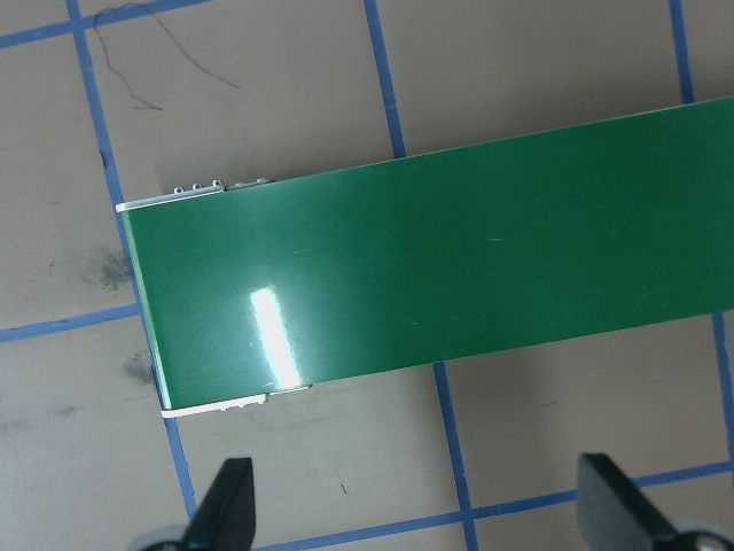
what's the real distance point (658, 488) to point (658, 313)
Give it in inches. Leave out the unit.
7.4
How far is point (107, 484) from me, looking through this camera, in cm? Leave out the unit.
47.5
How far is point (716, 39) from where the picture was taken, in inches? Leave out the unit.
17.1
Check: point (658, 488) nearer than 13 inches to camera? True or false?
false
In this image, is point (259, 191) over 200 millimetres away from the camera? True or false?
true
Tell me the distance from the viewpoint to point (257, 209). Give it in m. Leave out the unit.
0.382
